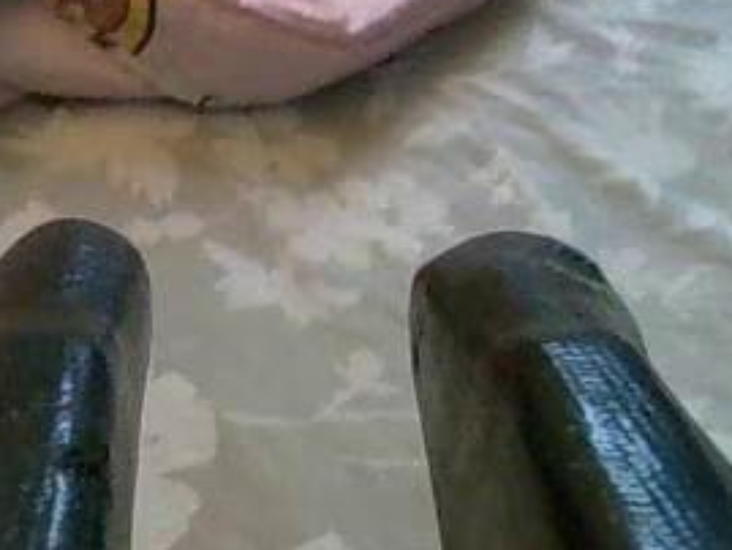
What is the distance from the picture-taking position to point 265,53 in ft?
1.77

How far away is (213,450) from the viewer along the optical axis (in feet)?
1.39

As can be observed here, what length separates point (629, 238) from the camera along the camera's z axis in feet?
1.79

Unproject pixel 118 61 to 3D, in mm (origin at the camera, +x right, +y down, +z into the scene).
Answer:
(-123, -106, 537)

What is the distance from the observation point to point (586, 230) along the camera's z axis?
545mm

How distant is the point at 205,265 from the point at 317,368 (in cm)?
7.3

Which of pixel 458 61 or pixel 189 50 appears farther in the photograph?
pixel 458 61

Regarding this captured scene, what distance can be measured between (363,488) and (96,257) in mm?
337

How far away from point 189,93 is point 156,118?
22 mm

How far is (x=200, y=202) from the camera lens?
517mm

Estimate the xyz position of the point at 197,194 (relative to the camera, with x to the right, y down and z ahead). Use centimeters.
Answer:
(-8.0, -3.8, 52.0)

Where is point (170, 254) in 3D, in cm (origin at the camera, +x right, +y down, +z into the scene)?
(-8.8, -0.9, 49.0)

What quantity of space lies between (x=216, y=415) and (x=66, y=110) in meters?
0.20

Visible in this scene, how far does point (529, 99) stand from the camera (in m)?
0.61

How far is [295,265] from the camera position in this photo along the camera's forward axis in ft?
1.64

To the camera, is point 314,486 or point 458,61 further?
point 458,61

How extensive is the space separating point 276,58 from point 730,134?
9.67 inches

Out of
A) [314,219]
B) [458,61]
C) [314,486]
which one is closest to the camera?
[314,486]

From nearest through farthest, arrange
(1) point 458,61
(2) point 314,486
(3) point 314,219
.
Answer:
(2) point 314,486 → (3) point 314,219 → (1) point 458,61

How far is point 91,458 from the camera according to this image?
0.224 feet

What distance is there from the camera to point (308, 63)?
1.804 ft

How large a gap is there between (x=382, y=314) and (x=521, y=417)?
413mm
